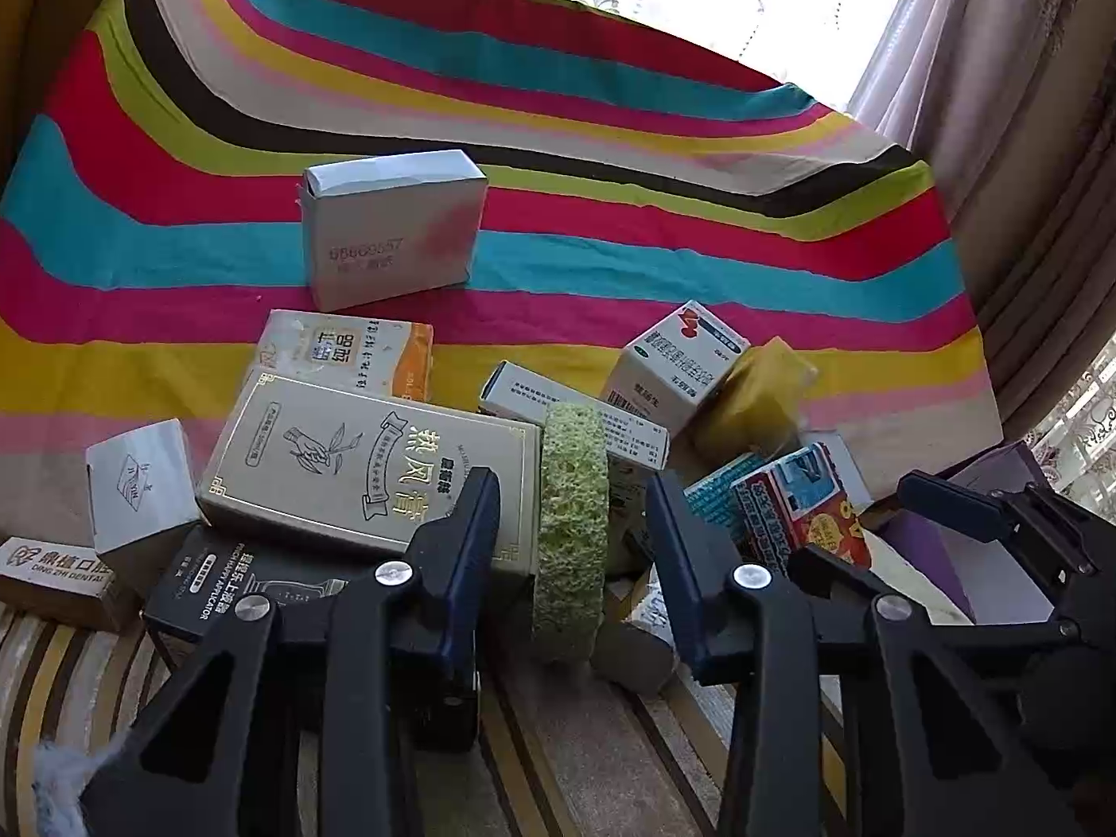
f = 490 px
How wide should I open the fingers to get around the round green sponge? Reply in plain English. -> A grasp on the round green sponge requires a jaw opening of about 0.017 metres.
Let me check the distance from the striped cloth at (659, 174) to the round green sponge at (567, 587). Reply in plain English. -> A string stretched from the striped cloth at (659, 174) to the round green sponge at (567, 587) would measure 0.468 metres.
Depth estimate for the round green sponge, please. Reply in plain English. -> Along the camera's viewing axis, the round green sponge is 0.108 metres out.
